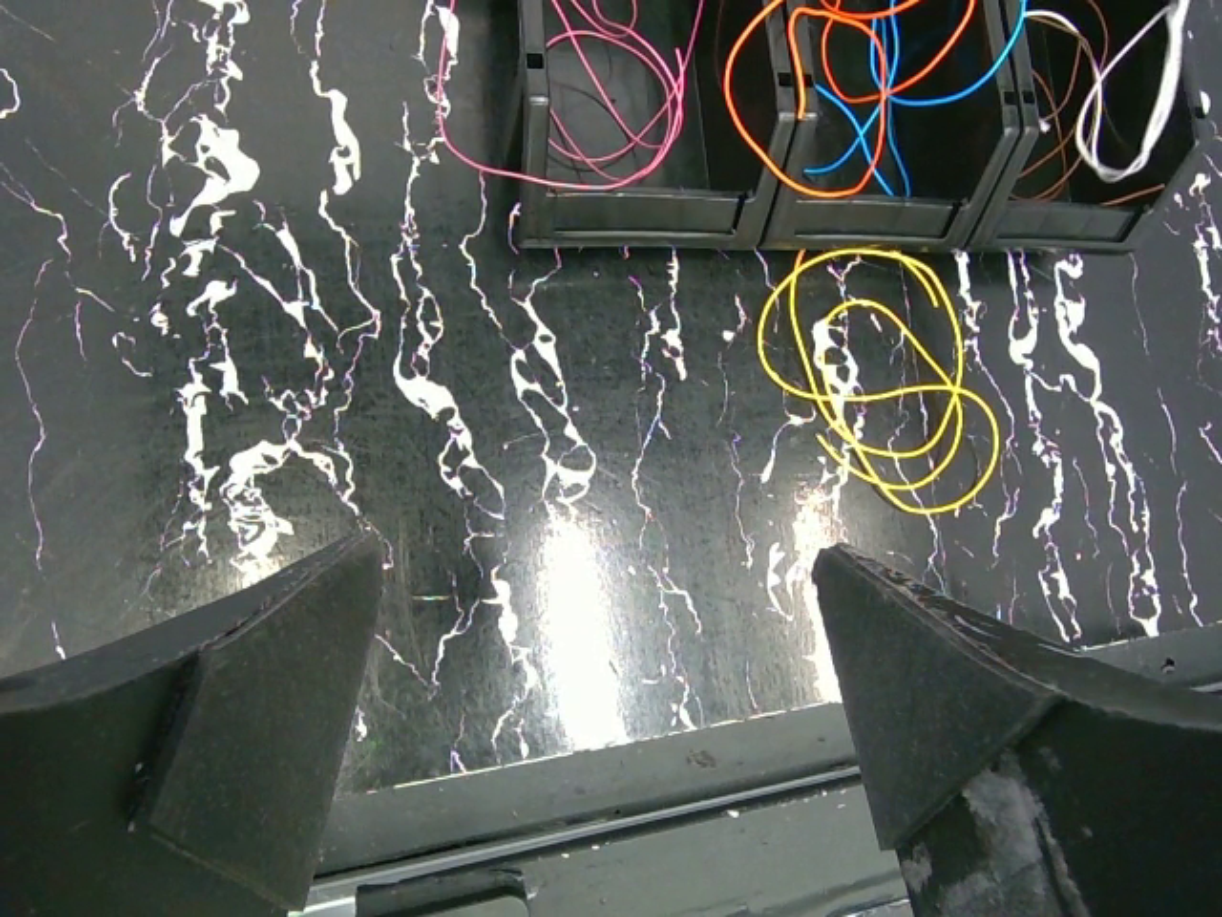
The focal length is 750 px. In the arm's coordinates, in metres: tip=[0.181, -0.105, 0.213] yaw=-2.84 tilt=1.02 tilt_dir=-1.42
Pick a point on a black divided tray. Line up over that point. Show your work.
Black divided tray: at (957, 144)
Spot straight below the gripper: (498, 564)
Error right in the image ≈ 0.224 m
Error up in the image ≈ 0.219 m
Image right, in the arm's axes = (cos(yaw), sin(yaw)) = (cos(-2.84), sin(-2.84)) = (-0.955, -0.297)
Image up, in the arm's axes = (-sin(yaw), cos(yaw)) = (0.297, -0.955)
Move = error right * image right + error up * image up = 0.224 * (-0.955, -0.297) + 0.219 * (0.297, -0.955) = (-0.149, -0.276) m
Goal = tip + move = (0.181, -0.105) + (-0.149, -0.276) = (0.032, -0.381) m
Distance to move = sqrt((-0.149)^2 + (-0.276)^2) = 0.314 m
Lined up before the move (within 0.02 m)? 0.314 >= 0.02, so no
